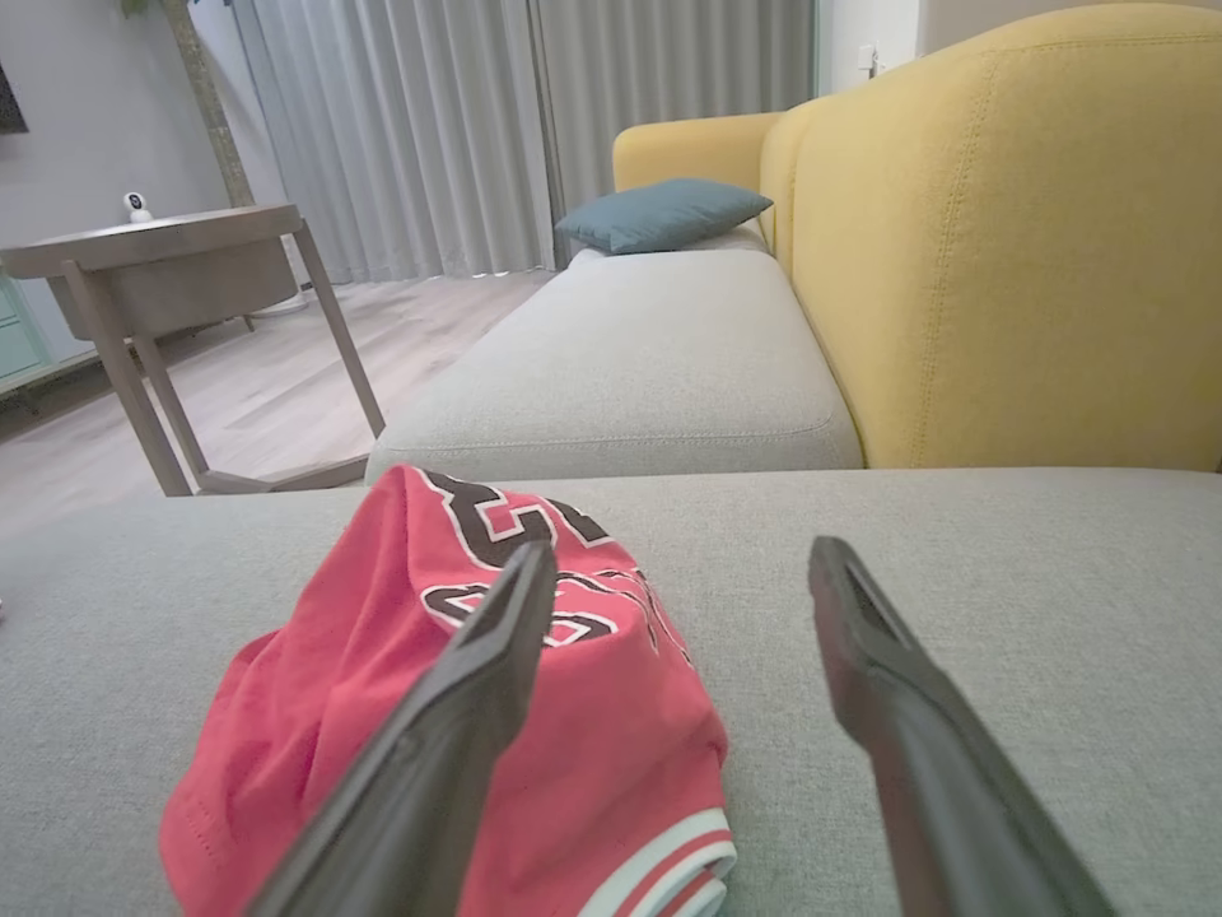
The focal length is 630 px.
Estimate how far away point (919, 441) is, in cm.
59.3
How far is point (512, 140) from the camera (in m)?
3.398
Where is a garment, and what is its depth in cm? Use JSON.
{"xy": [601, 842], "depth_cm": 18.6}
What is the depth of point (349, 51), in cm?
322.7
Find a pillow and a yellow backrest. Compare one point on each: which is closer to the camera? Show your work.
Pillow: at (652, 218), depth ≈ 162.1 cm
Yellow backrest: at (1043, 195), depth ≈ 46.4 cm
Depths: 46.4 < 162.1
Answer: yellow backrest
